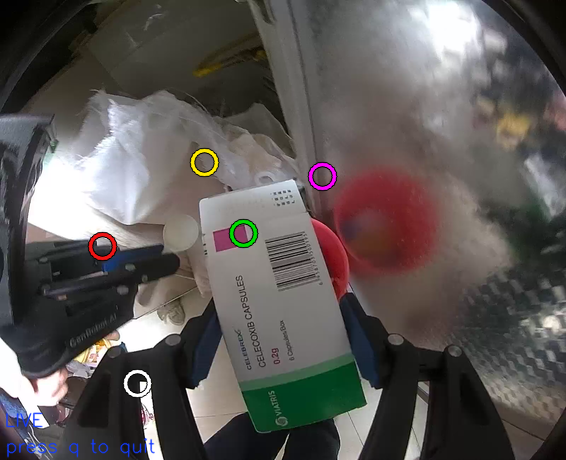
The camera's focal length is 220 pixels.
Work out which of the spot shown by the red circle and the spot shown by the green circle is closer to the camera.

the spot shown by the green circle

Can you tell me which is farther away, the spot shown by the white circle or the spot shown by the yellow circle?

the spot shown by the yellow circle

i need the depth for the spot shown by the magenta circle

27.5 cm

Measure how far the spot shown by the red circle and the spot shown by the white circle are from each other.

12.9 cm

